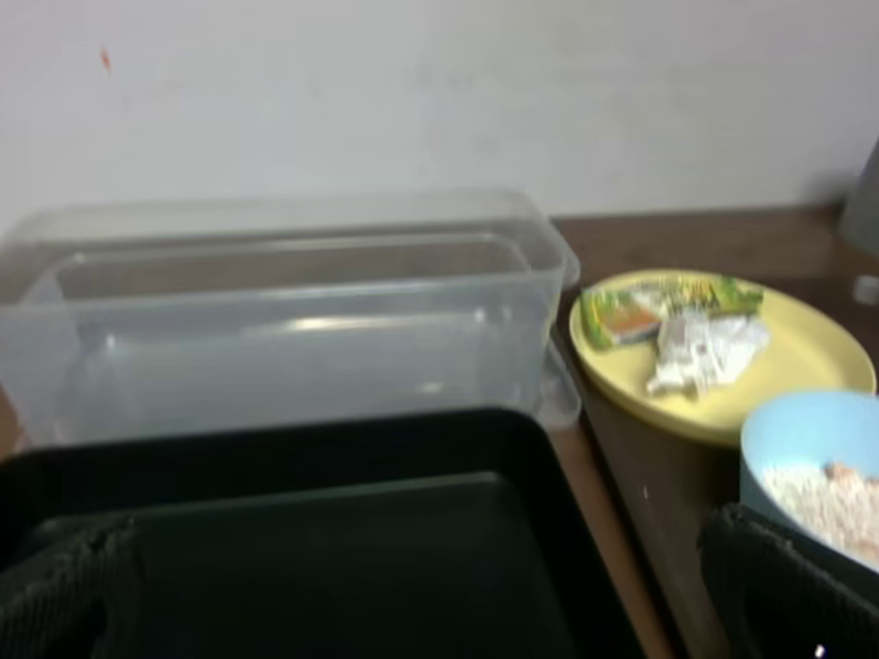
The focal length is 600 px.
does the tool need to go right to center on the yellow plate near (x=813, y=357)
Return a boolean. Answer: True
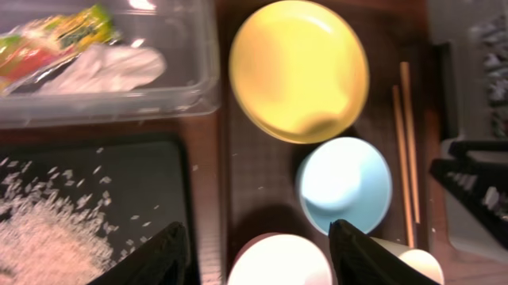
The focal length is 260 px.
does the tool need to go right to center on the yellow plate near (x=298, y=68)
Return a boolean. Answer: True
